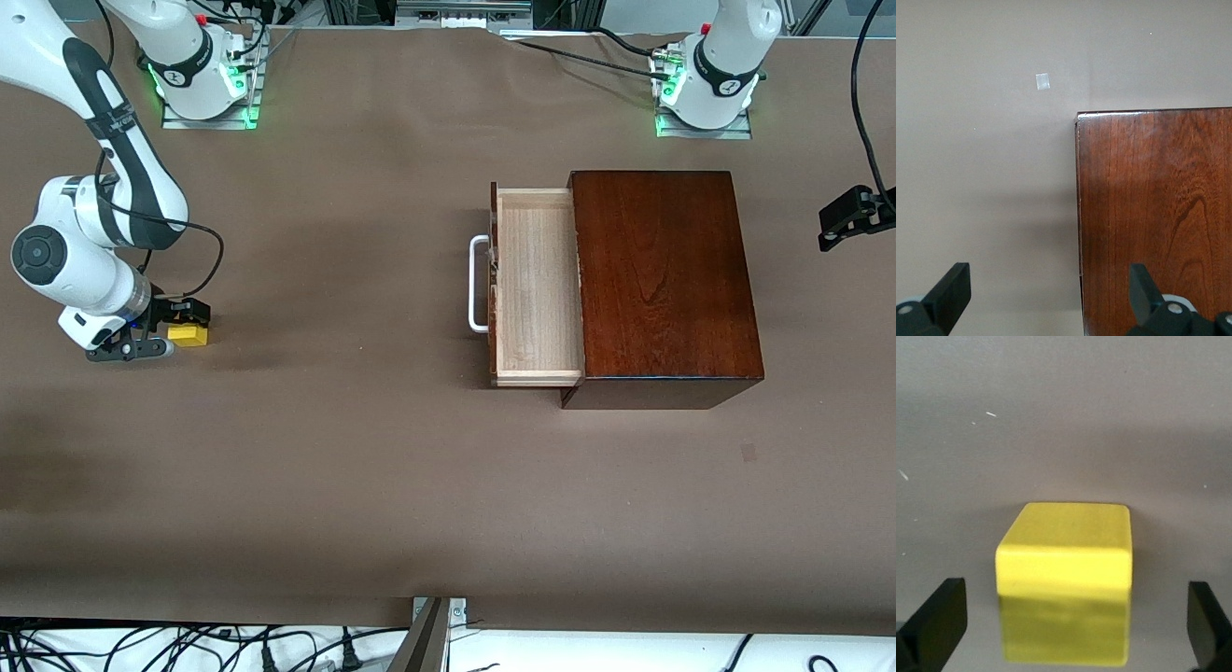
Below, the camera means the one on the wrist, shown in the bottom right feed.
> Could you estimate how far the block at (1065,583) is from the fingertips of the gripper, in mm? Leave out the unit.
28
